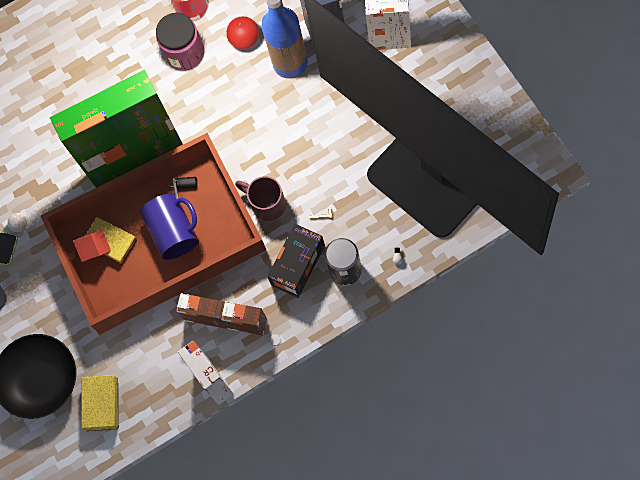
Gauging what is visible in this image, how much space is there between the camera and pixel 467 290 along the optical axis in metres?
3.477

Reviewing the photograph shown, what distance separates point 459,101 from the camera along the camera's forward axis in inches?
110.06

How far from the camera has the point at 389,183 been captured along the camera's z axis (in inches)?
108.12

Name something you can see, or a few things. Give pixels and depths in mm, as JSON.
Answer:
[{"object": "sponge", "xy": [114, 240], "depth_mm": 2744}]

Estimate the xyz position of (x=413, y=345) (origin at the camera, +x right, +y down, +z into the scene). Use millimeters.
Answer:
(241, 272, 3448)

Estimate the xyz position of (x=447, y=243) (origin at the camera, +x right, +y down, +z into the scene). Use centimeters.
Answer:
(25.8, 0.7, 270.9)

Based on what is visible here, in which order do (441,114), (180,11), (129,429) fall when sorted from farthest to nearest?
(180,11), (129,429), (441,114)

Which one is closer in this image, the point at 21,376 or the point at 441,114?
the point at 441,114

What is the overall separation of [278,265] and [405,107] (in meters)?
0.425

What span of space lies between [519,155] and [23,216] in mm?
1034

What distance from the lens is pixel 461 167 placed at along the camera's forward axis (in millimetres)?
2502

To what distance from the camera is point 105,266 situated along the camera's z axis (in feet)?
9.039

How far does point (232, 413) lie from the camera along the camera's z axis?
343.7 cm

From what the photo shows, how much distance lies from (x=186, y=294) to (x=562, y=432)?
1.188 meters

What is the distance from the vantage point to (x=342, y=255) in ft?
8.509

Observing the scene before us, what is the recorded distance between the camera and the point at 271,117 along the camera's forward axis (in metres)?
2.822

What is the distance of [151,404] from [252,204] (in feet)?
1.468

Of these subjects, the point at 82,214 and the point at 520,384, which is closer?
the point at 82,214
